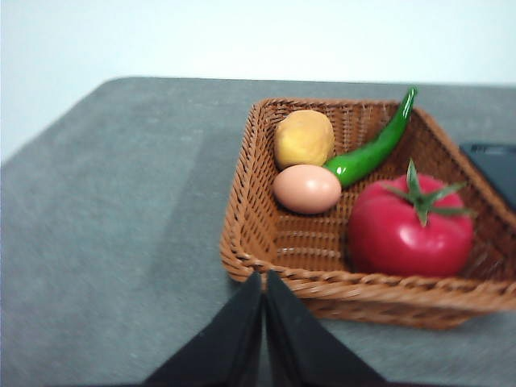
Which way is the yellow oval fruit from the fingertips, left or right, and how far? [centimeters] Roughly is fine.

4 cm right

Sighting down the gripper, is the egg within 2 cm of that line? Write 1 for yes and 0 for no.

0

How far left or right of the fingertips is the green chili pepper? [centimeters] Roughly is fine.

11 cm right

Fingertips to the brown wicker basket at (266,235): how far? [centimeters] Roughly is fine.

16 cm

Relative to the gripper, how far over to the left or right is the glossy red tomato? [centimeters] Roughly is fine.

9 cm right

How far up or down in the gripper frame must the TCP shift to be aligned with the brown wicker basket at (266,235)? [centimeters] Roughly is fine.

6 cm down

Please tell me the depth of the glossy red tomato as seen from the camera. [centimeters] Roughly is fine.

22 cm

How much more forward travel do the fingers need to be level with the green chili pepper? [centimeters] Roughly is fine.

27 cm

